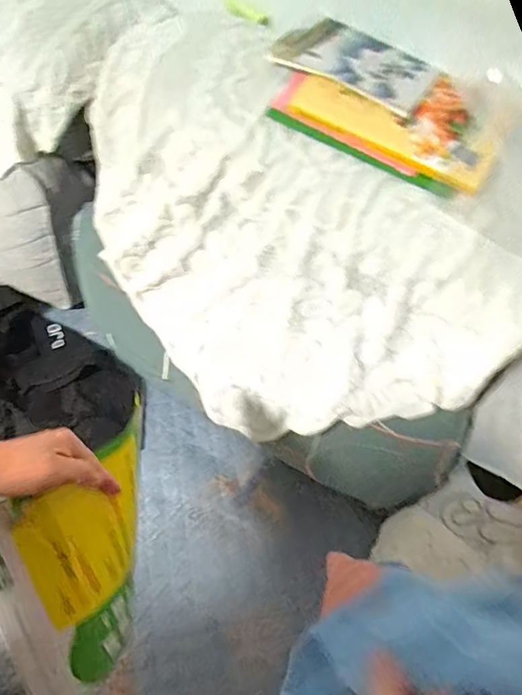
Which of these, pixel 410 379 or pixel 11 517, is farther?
pixel 410 379

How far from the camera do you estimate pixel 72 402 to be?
3.048 feet

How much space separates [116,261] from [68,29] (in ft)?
1.256

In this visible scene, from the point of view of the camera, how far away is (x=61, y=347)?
3.303ft

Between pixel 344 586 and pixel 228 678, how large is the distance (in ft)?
0.906

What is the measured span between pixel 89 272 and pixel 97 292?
0.202 ft

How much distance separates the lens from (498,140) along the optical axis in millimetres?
616

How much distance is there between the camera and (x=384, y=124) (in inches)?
24.73

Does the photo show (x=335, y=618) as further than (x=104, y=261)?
No

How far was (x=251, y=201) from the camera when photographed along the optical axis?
0.682 metres

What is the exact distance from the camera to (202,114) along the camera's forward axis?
0.683 m

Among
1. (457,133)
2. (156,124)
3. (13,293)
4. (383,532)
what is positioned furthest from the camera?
(13,293)

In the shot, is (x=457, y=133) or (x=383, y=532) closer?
(x=457, y=133)

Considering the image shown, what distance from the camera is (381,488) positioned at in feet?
2.666

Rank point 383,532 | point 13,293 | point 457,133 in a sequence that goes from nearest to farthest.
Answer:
point 457,133, point 383,532, point 13,293

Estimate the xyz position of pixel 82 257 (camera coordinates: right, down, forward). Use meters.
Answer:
(-0.331, -0.168, 0.907)

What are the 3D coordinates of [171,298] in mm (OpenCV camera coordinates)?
(-141, -78, 768)

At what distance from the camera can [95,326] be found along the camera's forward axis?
109.2 centimetres

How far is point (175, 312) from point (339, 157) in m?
0.332

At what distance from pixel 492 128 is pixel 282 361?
40.9cm

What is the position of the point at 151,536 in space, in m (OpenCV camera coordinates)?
(-0.185, 0.321, 0.829)

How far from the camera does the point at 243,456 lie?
2.939 ft

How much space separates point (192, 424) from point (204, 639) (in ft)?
1.170
